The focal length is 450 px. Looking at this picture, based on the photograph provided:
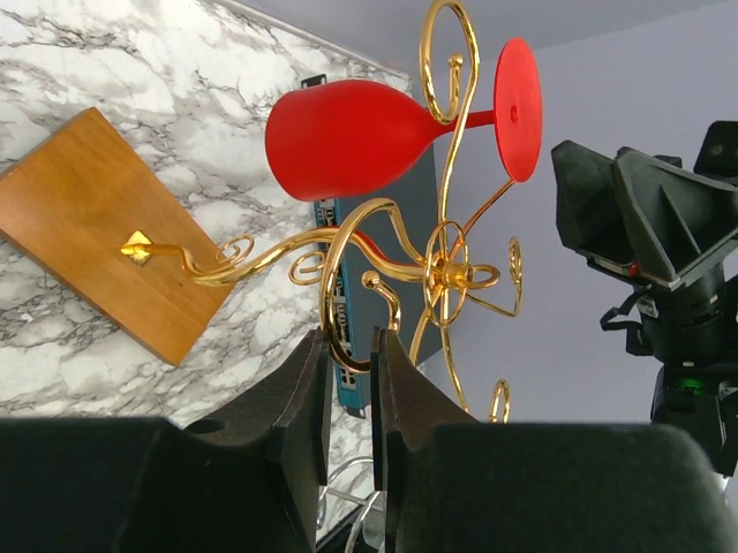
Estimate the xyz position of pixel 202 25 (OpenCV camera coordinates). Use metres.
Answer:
(-0.182, -0.273, 0.476)

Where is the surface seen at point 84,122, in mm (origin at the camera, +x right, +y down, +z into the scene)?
(-237, -131, 367)

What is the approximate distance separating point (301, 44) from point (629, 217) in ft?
1.66

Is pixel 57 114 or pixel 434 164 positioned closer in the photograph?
pixel 57 114

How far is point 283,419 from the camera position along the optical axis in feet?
0.25

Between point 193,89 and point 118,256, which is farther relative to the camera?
point 193,89

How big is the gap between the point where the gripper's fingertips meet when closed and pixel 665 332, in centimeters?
29.5

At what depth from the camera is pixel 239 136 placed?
52.1 cm

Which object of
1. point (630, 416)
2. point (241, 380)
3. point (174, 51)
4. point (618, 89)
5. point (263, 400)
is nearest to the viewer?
point (263, 400)

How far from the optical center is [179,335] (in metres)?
0.44

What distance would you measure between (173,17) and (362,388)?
507mm

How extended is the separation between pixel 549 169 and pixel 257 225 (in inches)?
19.50

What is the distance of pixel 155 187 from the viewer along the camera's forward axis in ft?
1.37

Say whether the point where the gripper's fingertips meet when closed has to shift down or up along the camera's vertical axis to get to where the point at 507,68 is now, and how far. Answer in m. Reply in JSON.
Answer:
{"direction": "up", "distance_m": 0.127}

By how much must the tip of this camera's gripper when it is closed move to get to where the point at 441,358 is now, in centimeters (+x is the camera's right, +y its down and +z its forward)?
(14.3, 13.5, 75.7)

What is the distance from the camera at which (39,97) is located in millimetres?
359

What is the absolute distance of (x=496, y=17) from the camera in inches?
24.43

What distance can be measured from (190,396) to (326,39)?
1.670ft

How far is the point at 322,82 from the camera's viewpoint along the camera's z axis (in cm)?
58.1

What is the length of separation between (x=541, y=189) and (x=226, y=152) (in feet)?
1.71

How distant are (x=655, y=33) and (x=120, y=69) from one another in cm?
70.0

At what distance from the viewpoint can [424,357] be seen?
2.664ft

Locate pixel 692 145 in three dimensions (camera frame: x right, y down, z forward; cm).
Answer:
(45.5, -19.4, 63.6)

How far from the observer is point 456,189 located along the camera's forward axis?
2.784 ft

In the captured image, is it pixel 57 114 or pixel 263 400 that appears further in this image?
pixel 57 114

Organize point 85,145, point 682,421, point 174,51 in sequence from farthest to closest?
point 174,51 > point 85,145 > point 682,421

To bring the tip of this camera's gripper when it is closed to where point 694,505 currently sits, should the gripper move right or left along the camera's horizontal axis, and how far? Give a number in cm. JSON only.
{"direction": "right", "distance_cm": 2.9}
